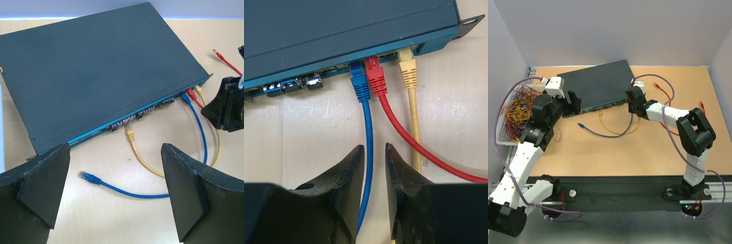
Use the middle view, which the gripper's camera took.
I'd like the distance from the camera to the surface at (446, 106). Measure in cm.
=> Roughly 18.5 cm
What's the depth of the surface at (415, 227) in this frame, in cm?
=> Roughly 5.1 cm
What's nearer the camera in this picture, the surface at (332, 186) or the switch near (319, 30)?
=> The surface at (332, 186)
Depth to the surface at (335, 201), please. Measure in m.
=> Roughly 0.068 m
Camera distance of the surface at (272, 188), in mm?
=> Roughly 38 mm
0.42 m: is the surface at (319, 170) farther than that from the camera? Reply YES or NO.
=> NO
